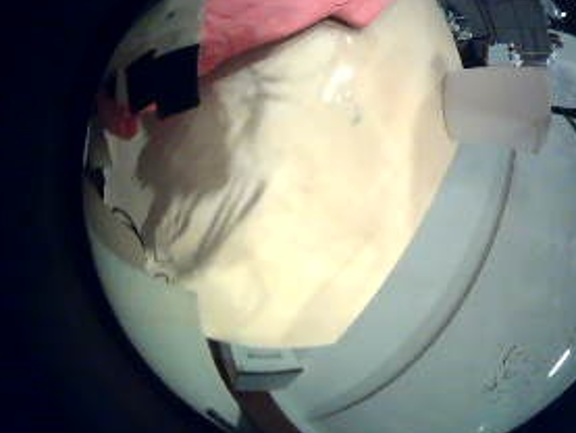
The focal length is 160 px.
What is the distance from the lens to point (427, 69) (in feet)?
0.345

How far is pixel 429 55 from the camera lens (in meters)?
0.091

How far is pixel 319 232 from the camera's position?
18.2 cm

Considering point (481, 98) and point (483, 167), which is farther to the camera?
point (483, 167)

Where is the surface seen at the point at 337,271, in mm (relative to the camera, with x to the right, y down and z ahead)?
(65, 81, 219)

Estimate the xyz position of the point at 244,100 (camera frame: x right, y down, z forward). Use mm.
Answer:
(-45, -87, 113)

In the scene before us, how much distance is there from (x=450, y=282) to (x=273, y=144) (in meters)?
0.769

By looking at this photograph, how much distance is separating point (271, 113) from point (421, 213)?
1.019 feet

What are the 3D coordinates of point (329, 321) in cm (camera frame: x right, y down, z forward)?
(5.7, 20.0, 27.2)

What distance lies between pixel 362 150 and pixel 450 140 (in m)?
0.268

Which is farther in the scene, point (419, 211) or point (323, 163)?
point (419, 211)

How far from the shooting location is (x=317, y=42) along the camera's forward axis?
0.093 meters

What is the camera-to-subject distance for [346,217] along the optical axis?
0.184 m

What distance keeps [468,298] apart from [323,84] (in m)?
0.797

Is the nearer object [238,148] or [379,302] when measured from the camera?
[238,148]

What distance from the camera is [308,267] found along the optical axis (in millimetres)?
200

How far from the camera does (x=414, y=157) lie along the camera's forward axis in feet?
0.564

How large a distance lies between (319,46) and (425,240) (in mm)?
795

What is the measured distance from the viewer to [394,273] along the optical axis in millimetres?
622

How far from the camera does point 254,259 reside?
0.175m

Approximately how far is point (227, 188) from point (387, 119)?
19.3cm
